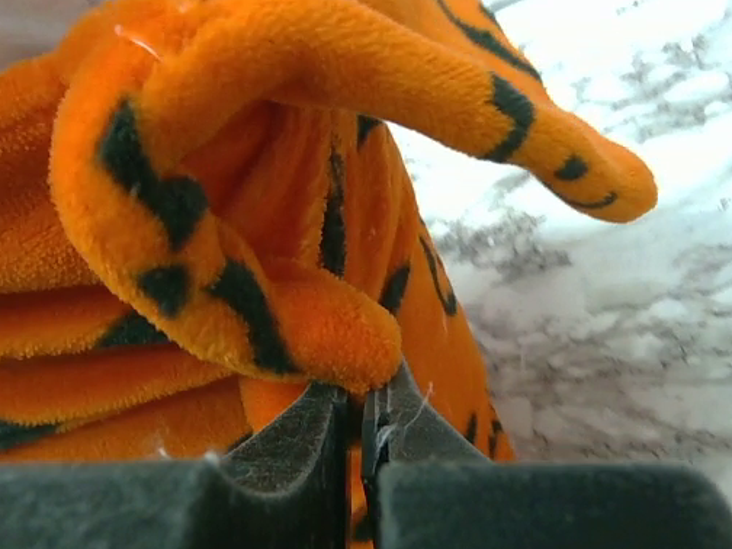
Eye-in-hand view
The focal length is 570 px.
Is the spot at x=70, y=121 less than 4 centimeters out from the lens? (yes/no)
No.
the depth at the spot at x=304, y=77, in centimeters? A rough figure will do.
~10 centimeters.
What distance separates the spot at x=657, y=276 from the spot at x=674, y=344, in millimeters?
~47 millimeters.
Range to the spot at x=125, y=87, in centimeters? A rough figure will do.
~9 centimeters.
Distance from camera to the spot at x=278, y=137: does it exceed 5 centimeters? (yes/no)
Yes.
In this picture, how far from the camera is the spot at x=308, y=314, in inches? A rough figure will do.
~5 inches.
